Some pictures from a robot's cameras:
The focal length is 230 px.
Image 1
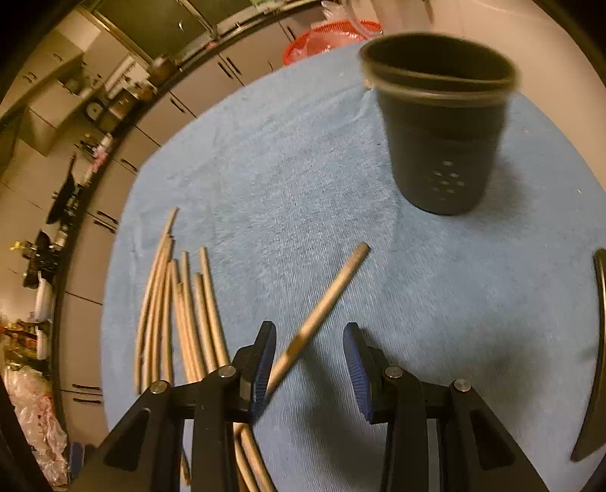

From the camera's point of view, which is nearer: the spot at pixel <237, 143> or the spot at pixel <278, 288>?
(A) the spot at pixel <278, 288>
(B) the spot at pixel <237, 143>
A

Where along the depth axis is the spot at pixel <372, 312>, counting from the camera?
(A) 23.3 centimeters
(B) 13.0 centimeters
B

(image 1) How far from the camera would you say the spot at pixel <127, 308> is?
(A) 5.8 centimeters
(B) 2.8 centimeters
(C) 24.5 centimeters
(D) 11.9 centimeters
C

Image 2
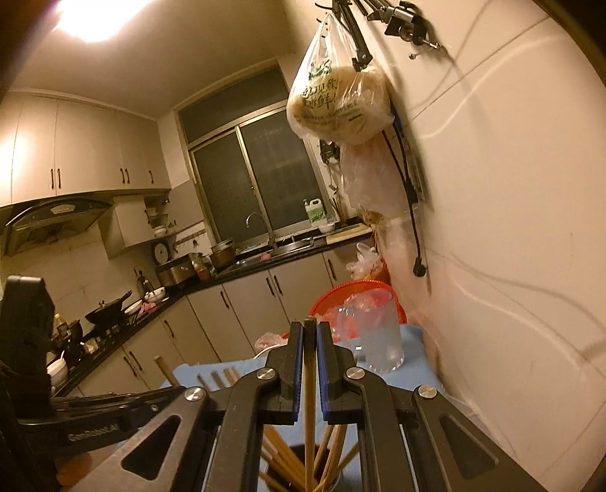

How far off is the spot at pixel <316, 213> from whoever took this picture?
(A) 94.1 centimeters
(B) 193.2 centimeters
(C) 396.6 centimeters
B

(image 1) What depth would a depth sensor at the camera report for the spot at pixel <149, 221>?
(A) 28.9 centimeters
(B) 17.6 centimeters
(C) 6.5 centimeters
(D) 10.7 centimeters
A

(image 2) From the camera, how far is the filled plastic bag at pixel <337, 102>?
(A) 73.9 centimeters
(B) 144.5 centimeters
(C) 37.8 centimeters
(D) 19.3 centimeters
C

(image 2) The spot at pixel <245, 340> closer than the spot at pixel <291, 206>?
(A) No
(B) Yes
B

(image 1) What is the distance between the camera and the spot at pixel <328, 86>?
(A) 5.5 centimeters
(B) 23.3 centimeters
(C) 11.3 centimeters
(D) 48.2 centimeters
B

